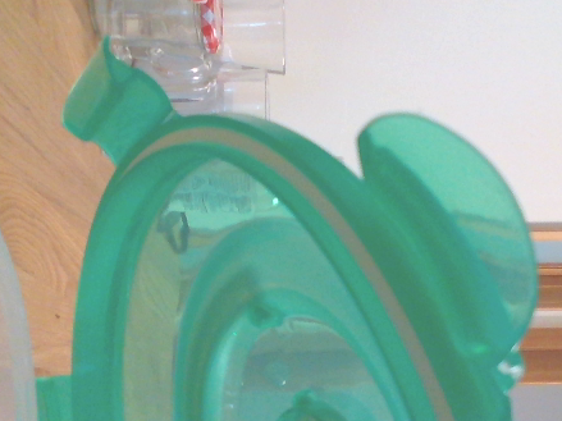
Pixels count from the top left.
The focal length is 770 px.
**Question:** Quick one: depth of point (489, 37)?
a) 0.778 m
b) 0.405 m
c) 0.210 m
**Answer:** a

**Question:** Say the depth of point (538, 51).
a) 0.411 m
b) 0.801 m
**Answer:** b

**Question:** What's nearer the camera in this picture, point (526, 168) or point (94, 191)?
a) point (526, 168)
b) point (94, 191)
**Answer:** b

